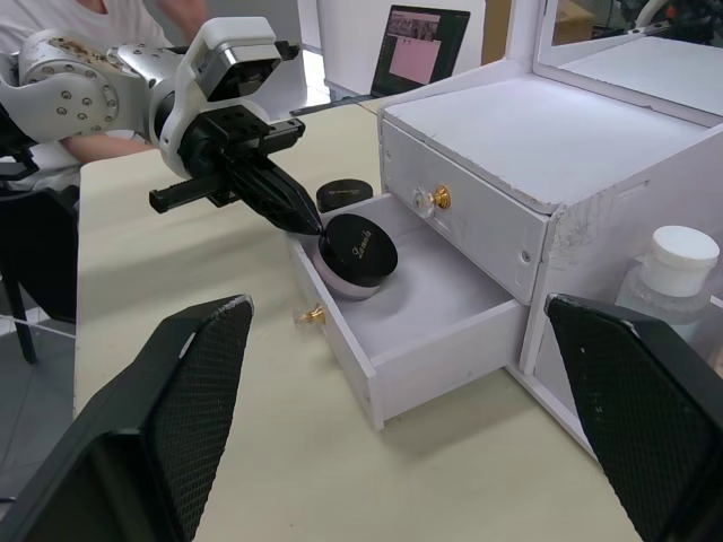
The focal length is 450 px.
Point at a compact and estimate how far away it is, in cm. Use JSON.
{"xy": [355, 259], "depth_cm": 28.1}
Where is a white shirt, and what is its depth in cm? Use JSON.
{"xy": [127, 23], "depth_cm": 88.6}
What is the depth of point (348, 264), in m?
0.28
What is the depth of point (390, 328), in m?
0.29
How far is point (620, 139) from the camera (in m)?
0.23
